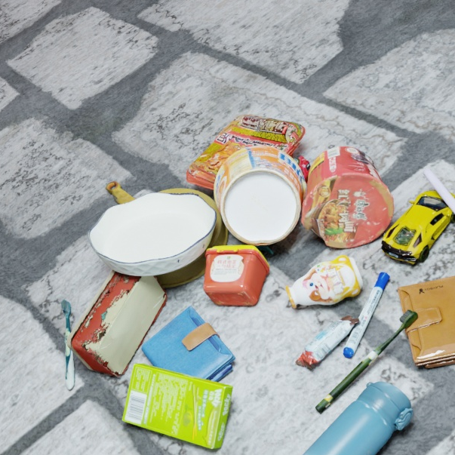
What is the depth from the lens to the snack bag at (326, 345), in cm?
96.6
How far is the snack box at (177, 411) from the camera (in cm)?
95.9
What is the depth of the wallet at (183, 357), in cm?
102.8
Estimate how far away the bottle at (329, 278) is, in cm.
101.0
